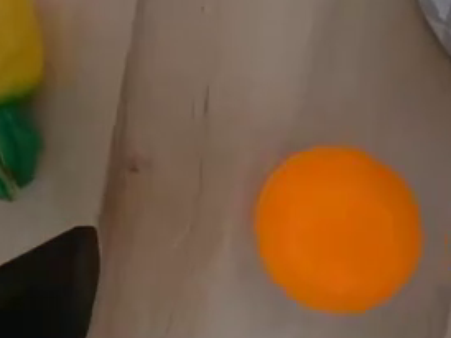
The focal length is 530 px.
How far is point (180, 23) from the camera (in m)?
0.196
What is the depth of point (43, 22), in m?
0.193
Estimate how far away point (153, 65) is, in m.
0.197
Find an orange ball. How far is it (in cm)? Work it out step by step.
Pixel: (341, 228)
Edge pixels: (255, 230), (422, 230)
Apparent size = 422 − 255 = 167 px
Physical size ≈ 5.2 cm
Distance from the camera = focal length × physical size / apparent size = 530 × 5.2 / 167 = 16.5 cm
